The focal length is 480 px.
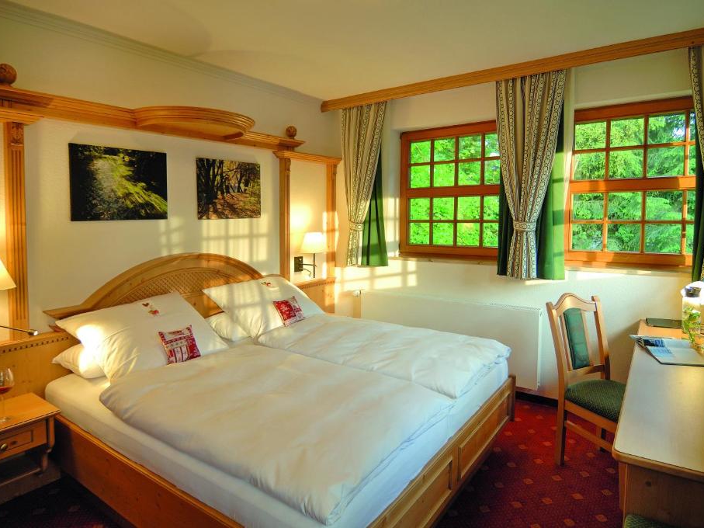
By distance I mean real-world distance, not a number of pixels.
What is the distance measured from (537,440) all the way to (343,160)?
293 cm

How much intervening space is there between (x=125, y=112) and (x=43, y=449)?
194 centimetres

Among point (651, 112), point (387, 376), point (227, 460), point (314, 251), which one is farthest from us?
point (314, 251)

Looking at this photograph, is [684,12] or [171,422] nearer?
[171,422]

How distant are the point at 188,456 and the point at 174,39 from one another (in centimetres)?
247

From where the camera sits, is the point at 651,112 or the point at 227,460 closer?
the point at 227,460

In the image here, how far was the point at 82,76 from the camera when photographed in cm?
285

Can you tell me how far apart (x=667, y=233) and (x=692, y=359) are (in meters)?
1.42

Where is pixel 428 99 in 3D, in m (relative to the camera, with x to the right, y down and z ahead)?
(0.66, -1.43, 4.12)

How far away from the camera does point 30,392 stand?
2.62 meters

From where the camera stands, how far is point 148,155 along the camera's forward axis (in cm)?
316

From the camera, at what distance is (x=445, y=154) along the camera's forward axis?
427 cm

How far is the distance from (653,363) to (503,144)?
6.56 ft

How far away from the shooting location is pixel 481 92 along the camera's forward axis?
3823 millimetres

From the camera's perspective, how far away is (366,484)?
5.37 ft

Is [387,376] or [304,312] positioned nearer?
[387,376]

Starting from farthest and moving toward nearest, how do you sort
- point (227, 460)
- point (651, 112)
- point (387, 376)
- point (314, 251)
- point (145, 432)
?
point (314, 251), point (651, 112), point (387, 376), point (145, 432), point (227, 460)

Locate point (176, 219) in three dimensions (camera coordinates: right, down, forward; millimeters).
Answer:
(-1217, -311, 3366)

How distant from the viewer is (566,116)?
3.38 m

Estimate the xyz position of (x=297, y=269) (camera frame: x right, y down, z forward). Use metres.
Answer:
(-0.49, 0.05, 4.38)

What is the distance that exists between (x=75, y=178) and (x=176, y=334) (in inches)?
42.0

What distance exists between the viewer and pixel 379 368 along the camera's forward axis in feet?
8.43

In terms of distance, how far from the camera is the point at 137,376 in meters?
2.43
